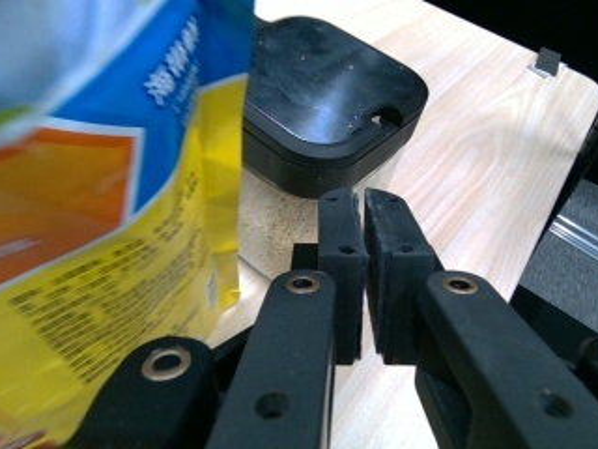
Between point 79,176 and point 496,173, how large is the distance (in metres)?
0.258

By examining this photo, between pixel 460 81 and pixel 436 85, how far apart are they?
0.087 ft

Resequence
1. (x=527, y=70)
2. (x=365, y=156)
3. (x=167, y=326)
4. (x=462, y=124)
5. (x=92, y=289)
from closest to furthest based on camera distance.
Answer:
(x=92, y=289)
(x=167, y=326)
(x=365, y=156)
(x=462, y=124)
(x=527, y=70)

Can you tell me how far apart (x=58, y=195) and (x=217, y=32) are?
0.044m

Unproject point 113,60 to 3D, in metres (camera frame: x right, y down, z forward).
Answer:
(-0.029, -0.026, 0.066)

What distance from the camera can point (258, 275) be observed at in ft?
0.640

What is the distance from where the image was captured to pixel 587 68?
0.902 m

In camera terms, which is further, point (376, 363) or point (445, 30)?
point (445, 30)

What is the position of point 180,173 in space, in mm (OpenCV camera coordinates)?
(-26, -11, 92)

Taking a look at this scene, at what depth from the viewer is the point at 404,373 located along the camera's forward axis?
0.174 m

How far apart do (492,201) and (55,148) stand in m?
0.241

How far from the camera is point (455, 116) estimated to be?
0.976ft

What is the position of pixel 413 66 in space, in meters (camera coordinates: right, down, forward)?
(0.097, -0.133, 0.334)

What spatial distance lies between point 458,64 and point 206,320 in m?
0.316

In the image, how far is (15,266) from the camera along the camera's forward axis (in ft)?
0.239

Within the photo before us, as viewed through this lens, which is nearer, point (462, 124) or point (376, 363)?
point (376, 363)

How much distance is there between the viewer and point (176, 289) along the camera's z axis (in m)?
0.107

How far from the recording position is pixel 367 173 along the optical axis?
5.73 inches

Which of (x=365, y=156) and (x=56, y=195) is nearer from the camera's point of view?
(x=56, y=195)

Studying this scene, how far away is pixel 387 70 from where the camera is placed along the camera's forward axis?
0.157 meters

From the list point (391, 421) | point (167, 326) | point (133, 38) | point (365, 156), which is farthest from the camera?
point (391, 421)

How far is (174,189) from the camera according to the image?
0.301 ft

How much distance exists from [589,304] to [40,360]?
47.53 inches
